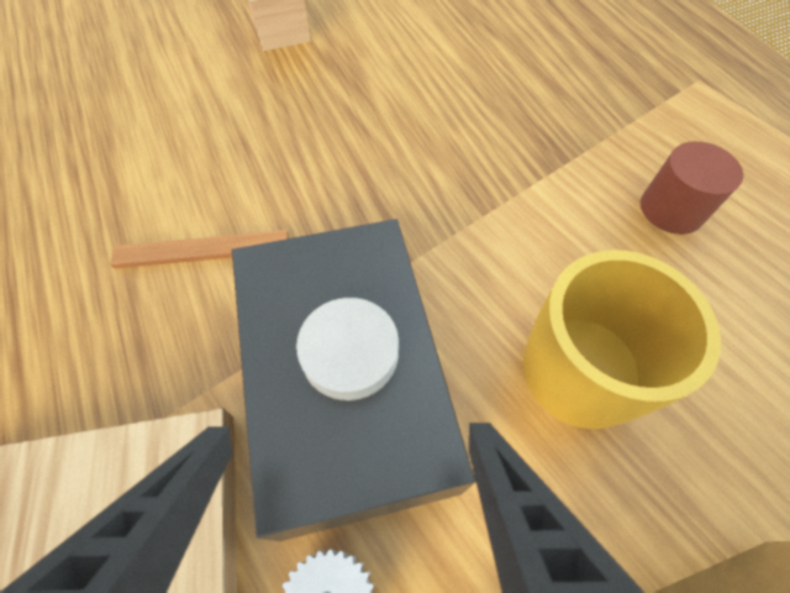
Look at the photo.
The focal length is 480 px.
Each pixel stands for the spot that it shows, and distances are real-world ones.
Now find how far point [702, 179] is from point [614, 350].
about 75 millimeters

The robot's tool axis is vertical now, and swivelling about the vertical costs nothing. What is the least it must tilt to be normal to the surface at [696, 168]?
about 0°

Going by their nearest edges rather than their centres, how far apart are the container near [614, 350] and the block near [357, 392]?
about 31 millimeters

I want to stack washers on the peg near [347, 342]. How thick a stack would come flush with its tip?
about 8 millimeters

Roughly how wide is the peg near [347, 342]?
about 29 millimeters

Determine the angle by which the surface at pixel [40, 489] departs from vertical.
about 90°

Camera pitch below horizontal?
about 61°

